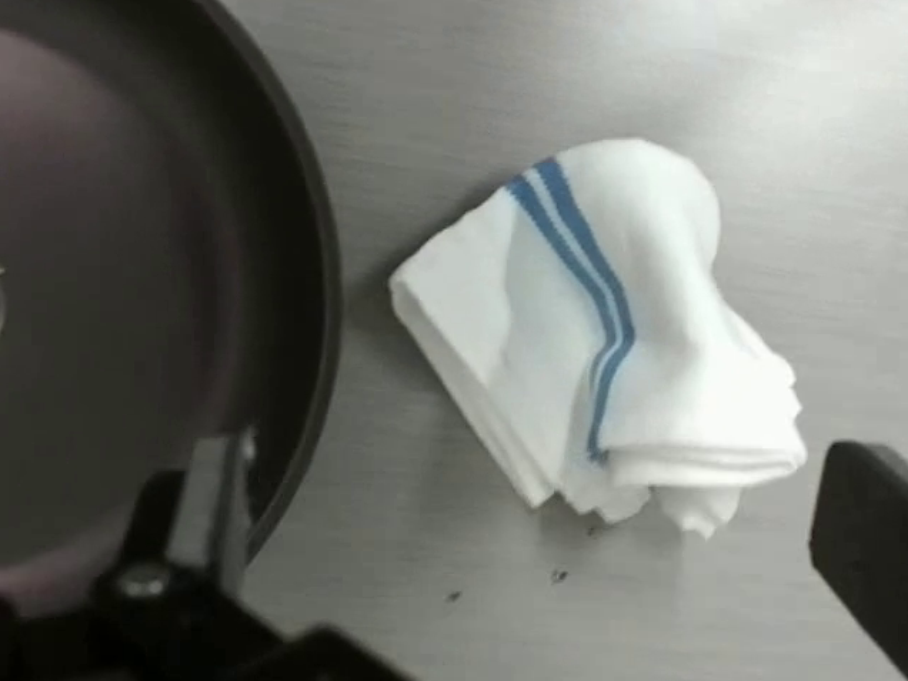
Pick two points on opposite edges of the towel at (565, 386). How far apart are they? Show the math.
True size: about 11.3 cm
Edge pixels: (482, 441), (717, 287)
Size in the image = sqrt((717 - 482)^2 + (441 - 287)^2) = 281 px
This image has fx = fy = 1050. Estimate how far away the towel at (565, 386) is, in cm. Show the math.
Depth = focal length * true size / size in the image = 1050 * 11.3 / 281 = 42.2 cm
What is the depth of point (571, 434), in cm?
43.3
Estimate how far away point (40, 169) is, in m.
0.43
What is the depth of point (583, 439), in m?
0.43
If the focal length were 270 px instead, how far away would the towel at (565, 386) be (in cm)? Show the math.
Depth = focal length * true size / size in the image = 270 * 11.3 / 281 = 10.9 cm
